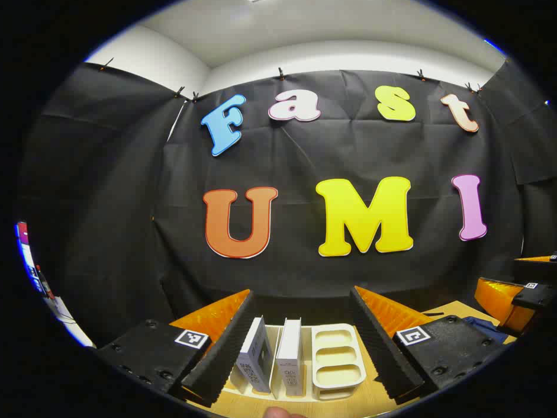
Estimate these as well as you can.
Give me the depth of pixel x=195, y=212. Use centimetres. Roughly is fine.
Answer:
78 cm
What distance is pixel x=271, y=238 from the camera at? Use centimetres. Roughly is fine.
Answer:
70 cm
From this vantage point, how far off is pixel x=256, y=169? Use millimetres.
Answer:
771 mm
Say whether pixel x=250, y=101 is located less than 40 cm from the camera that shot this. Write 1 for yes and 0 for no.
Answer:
0
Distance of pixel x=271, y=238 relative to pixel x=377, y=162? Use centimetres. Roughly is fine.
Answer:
54 cm
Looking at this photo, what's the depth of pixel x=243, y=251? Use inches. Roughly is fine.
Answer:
28 in
